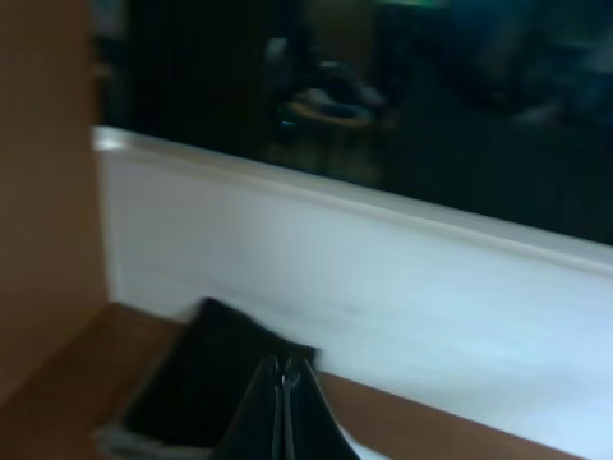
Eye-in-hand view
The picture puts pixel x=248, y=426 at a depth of 6.3 cm.
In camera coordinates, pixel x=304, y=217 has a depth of 70.6 cm.
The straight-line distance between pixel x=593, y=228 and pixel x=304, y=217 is 48.2 cm.
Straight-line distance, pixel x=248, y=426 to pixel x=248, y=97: 73.6 cm.
